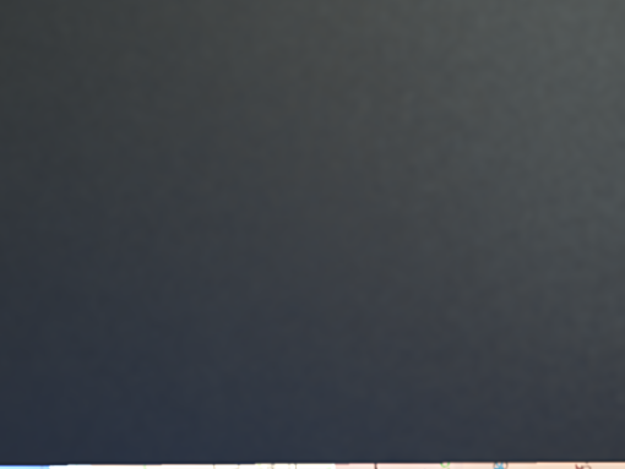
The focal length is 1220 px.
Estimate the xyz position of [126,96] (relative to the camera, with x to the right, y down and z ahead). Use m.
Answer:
(-0.047, -0.035, 0.315)

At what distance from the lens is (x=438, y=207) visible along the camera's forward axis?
30.9 cm

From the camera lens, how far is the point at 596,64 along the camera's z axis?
11.44 inches

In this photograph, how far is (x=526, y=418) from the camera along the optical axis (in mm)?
323

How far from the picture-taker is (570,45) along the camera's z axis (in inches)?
11.43

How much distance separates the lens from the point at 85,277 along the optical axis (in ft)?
1.096

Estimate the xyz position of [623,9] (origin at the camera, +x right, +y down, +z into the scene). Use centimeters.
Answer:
(7.3, -5.3, 28.5)

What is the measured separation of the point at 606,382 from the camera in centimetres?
31.6

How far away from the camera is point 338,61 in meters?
0.302

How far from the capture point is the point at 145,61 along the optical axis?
1.021 feet

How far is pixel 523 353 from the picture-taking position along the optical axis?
0.318 meters
